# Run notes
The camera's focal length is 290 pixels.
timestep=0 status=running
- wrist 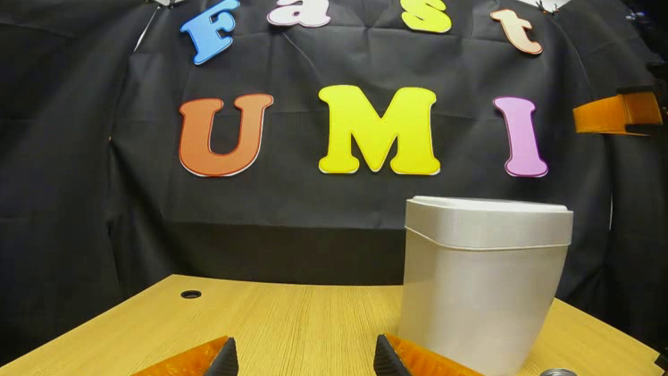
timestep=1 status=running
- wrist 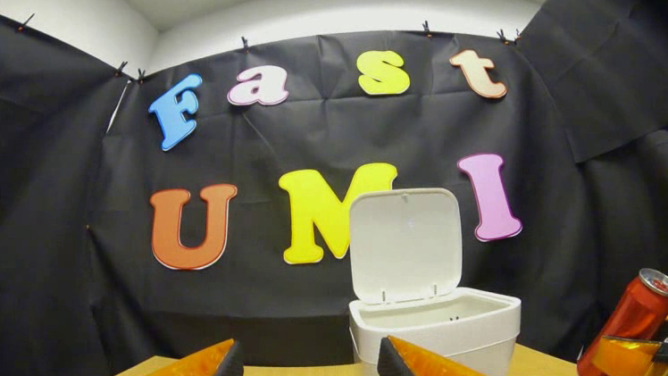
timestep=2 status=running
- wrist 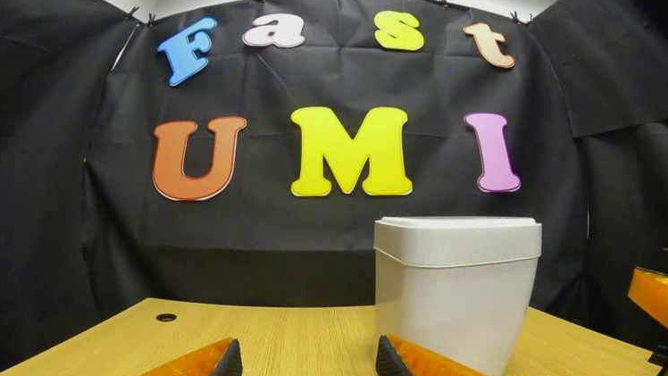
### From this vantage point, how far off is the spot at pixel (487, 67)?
Approximately 84.9 centimetres.

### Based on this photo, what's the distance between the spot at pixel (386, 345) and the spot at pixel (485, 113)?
Approximately 91.4 centimetres.

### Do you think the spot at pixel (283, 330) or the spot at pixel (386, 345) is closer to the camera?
The spot at pixel (386, 345).

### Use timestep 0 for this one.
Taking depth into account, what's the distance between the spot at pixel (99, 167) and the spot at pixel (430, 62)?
Approximately 109.6 centimetres.

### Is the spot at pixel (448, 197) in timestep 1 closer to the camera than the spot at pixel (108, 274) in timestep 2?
Yes.

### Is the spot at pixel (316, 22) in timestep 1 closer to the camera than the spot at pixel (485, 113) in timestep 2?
No.

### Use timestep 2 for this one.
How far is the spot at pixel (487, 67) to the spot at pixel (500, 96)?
Approximately 13.5 centimetres.

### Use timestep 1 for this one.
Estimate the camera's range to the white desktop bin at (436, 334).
Approximately 22.9 centimetres.

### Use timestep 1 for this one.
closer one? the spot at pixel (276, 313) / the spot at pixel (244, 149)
The spot at pixel (276, 313).

